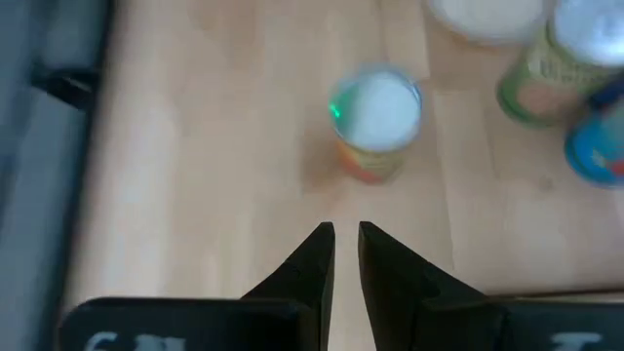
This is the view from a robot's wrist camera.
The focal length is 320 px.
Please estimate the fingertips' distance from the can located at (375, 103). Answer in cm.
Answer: 13.6 centimetres
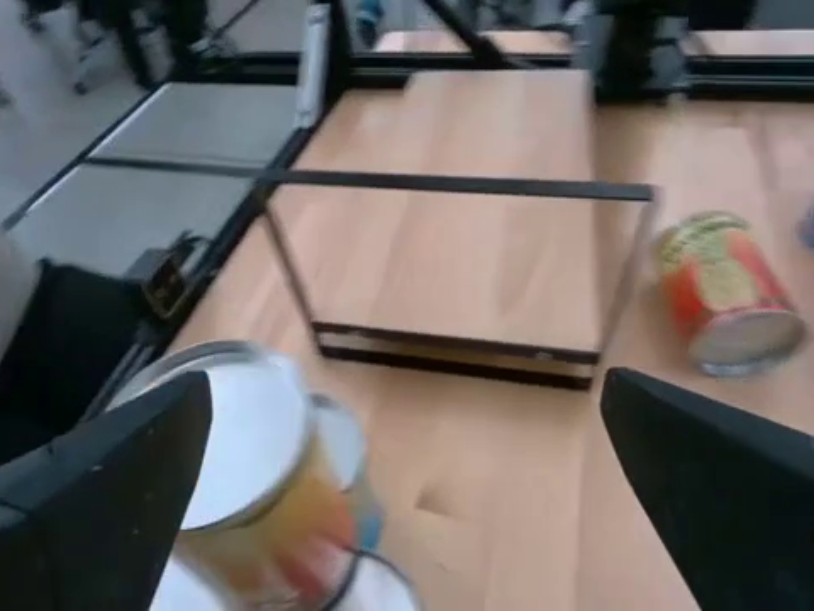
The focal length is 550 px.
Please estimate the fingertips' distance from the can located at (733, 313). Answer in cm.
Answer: 31.4 centimetres
